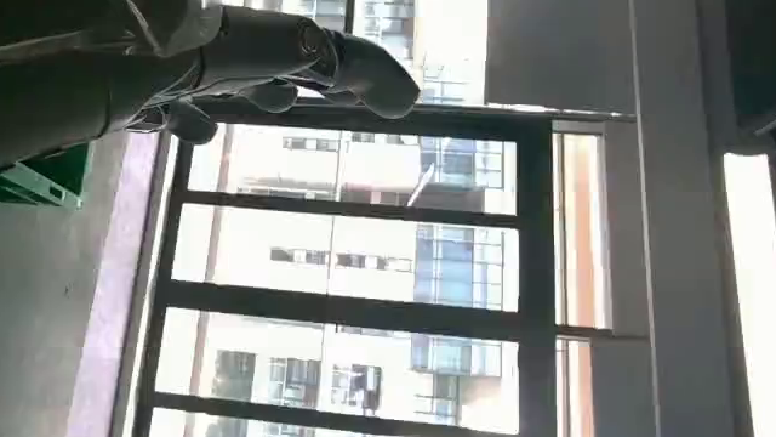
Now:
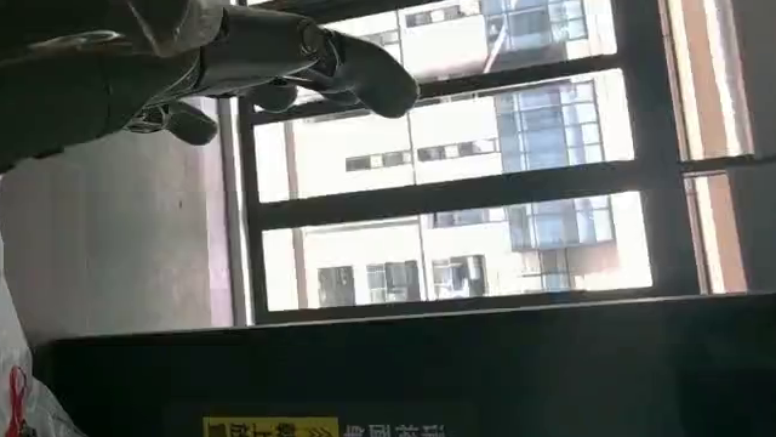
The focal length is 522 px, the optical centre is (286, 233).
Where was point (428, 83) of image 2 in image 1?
[361, 197]
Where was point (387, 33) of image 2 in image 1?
[329, 141]
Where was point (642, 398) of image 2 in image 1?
out of view
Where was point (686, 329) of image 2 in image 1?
out of view
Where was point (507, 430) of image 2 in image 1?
out of view
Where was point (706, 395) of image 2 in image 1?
out of view
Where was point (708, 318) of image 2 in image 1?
out of view
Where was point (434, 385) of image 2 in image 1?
out of view
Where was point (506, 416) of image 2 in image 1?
out of view
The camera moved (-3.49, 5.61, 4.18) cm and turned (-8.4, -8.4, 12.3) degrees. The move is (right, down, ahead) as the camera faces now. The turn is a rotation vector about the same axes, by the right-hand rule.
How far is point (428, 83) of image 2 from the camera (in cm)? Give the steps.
Same point in image 1: (361, 197)
Lens distortion: small
Corrected for the turn = (361, 197) rotated by (8.4, 8.4, -12.3) degrees = (425, 92)
Parallax in y = 92 − 83 = 9 px, too small to triangulate
Depth ≈ 229.2 cm
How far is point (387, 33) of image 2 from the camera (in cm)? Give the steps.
Same point in image 1: (329, 141)
Lens distortion: small
Corrected for the turn = (329, 141) rotated by (8.4, 8.4, -12.3) degrees = (380, 41)
Parallax in y = 41 − 33 = 8 px, too small to triangulate
Depth ≈ 235.8 cm
